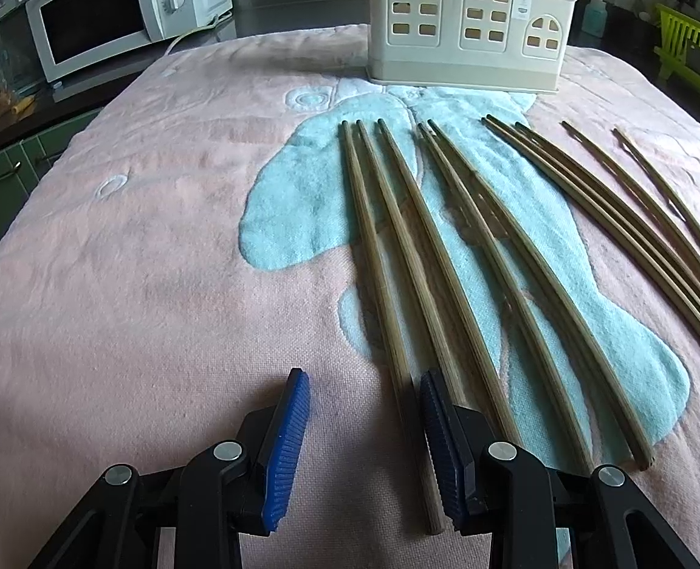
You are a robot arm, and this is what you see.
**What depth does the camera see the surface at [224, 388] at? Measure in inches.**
5 inches

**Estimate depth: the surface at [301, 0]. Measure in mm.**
817 millimeters

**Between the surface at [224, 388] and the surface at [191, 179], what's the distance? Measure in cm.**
14 centimeters

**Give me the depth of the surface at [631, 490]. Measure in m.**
0.05 meters

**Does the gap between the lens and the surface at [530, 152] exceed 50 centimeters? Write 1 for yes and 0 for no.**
0

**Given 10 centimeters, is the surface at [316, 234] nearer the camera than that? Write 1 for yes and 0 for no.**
0

